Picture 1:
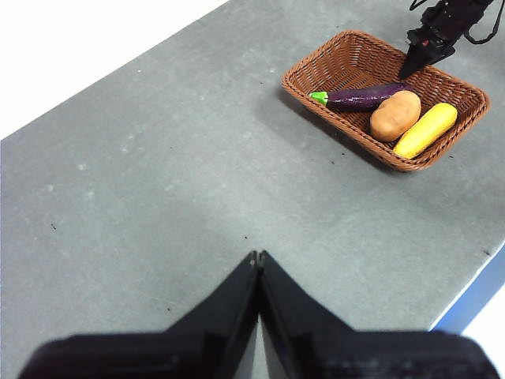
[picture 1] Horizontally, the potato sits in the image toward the right.
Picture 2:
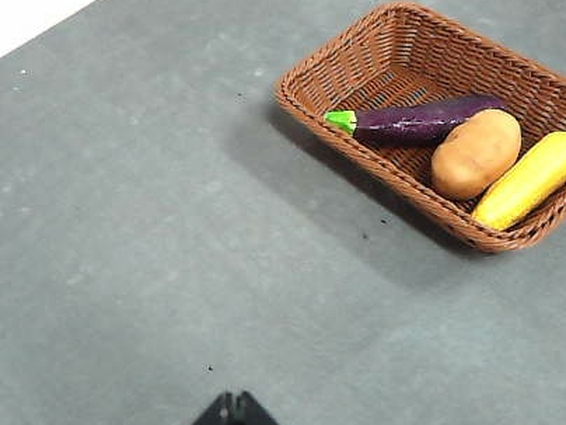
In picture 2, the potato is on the right.
